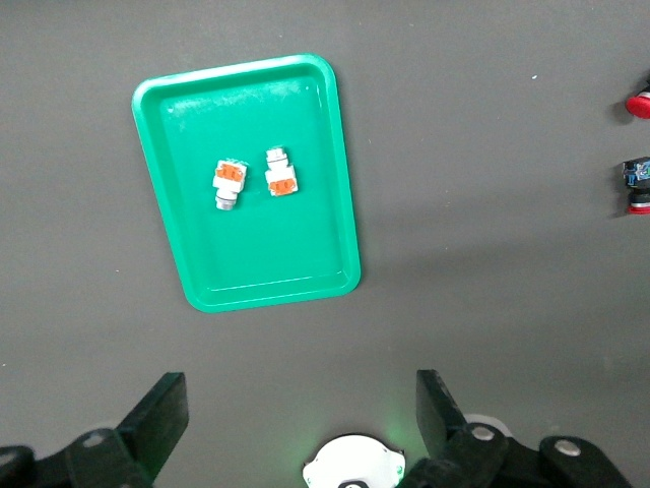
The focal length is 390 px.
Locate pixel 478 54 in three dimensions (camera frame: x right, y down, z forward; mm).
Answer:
(197, -253, 509)

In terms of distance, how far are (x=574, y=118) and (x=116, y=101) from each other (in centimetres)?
62.3

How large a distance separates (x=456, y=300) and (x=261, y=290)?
30.6cm

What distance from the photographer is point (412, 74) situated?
1.697 ft

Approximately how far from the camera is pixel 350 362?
2.160 feet

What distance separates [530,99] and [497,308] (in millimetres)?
314

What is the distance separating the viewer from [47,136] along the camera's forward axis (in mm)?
540

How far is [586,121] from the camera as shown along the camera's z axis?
1.757 ft

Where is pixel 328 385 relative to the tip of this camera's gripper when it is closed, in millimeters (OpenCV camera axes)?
(11, 173, 509)

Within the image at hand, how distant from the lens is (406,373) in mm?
666

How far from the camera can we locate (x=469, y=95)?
0.53 meters

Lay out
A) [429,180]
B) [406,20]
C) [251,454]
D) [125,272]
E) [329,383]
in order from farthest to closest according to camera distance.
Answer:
[251,454] → [329,383] → [125,272] → [429,180] → [406,20]

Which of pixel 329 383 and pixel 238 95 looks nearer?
pixel 238 95

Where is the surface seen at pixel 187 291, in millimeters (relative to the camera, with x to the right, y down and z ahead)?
(-210, 64, 585)

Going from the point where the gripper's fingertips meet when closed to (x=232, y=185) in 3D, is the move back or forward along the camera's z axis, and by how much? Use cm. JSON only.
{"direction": "forward", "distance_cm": 37.0}

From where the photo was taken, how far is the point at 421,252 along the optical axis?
0.60 meters

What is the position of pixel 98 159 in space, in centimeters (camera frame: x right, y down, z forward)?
(-32.4, -12.6, 55.0)

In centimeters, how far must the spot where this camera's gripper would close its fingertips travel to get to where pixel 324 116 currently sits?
43.6

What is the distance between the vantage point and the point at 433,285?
2.015ft

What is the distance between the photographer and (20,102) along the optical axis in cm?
52.6

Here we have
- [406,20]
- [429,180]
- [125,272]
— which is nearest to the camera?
[406,20]

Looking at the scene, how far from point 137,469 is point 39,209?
627mm

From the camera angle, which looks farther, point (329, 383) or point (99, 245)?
point (329, 383)

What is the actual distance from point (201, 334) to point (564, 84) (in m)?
0.65

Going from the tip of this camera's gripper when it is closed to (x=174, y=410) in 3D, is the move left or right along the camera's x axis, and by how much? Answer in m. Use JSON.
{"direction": "left", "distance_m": 0.044}

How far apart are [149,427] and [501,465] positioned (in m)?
0.10

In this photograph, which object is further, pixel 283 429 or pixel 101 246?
pixel 283 429
